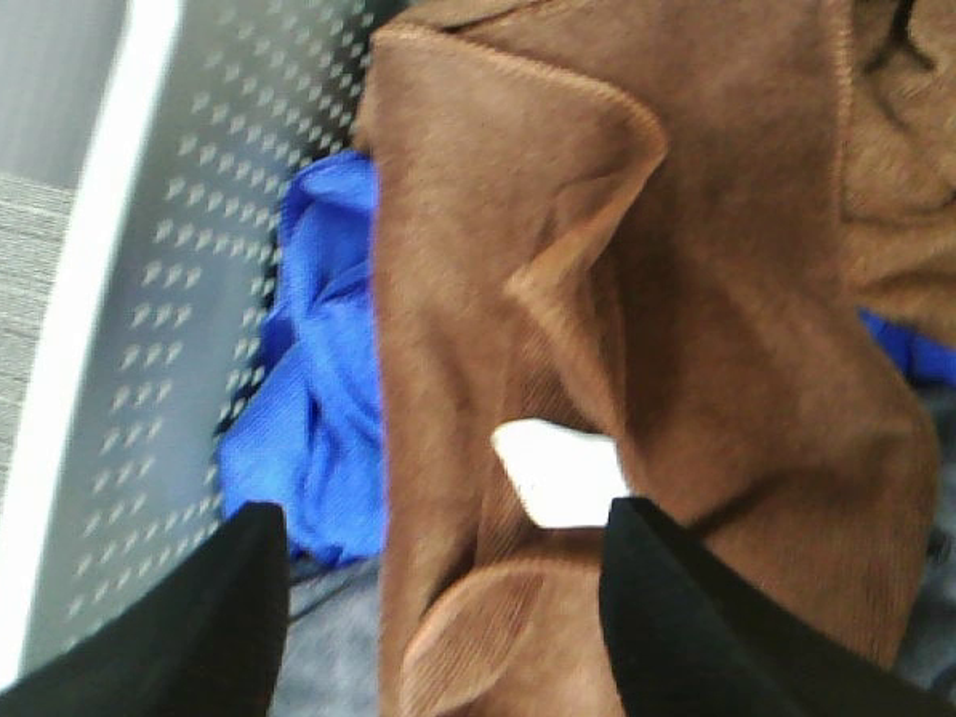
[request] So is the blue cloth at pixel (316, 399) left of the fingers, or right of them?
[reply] Left.
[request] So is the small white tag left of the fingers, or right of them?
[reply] Right.
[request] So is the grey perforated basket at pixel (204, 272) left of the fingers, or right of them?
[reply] Left.
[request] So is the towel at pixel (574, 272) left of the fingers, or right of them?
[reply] Right.
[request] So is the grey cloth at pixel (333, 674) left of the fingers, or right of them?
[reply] Left.
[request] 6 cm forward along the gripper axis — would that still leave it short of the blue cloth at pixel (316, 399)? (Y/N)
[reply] Y.
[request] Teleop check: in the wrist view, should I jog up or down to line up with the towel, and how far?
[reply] Up by 3.3 cm.
